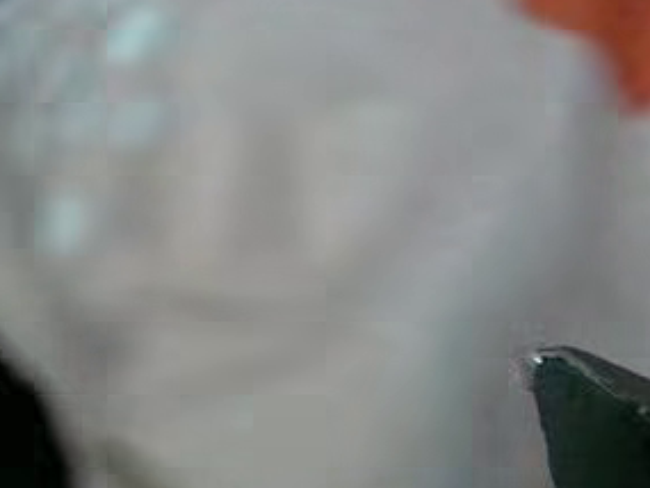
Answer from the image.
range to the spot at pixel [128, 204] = 7.5 inches
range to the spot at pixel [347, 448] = 5.1 inches
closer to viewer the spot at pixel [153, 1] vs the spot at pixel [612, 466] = the spot at pixel [612, 466]
